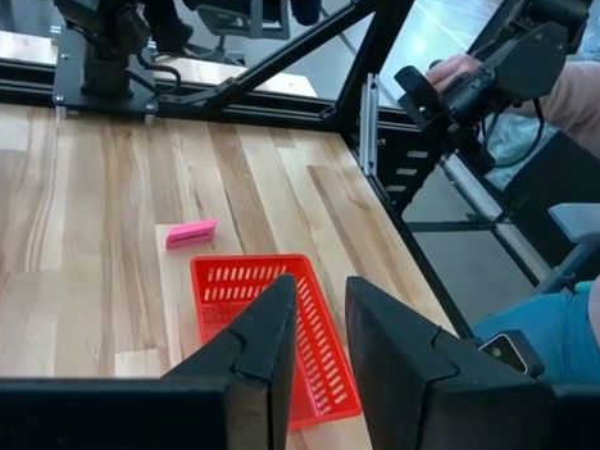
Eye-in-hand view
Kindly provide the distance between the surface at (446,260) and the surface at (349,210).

156.7 centimeters

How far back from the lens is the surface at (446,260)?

199.2 centimeters

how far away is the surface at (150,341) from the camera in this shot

35.3 centimeters

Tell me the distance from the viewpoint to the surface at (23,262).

36.3 centimeters

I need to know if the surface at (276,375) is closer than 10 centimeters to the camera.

yes

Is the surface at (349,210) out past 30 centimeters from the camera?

yes

